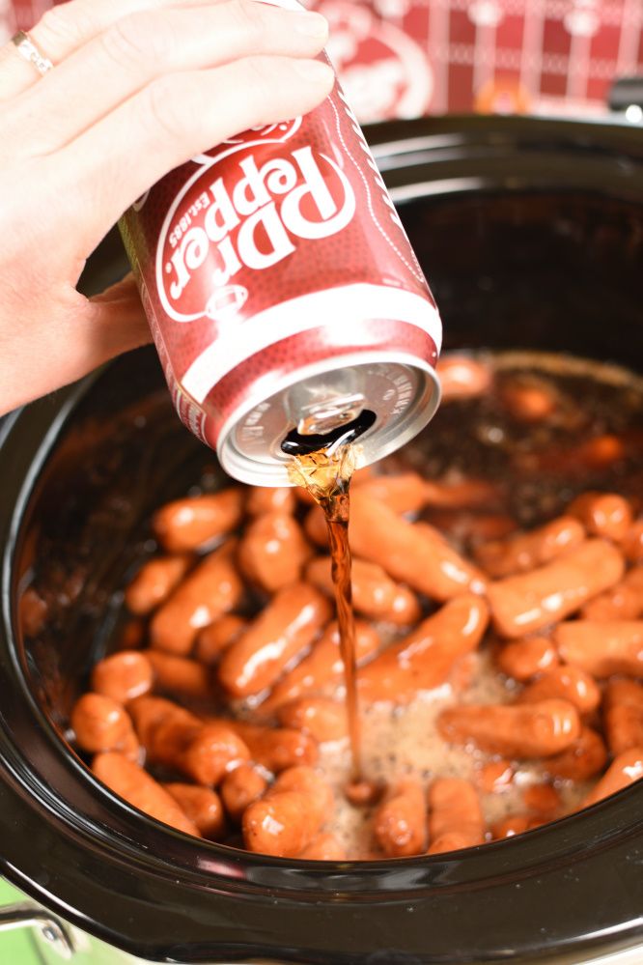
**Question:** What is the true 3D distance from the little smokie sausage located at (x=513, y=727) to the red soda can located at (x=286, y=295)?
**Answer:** Approx. 19.8 centimetres.

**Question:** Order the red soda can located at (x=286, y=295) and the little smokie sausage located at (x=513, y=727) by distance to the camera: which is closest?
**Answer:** The red soda can.

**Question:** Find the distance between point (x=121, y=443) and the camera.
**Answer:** Approx. 63.8 centimetres.

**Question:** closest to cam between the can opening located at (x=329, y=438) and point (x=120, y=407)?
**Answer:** The can opening located at (x=329, y=438).

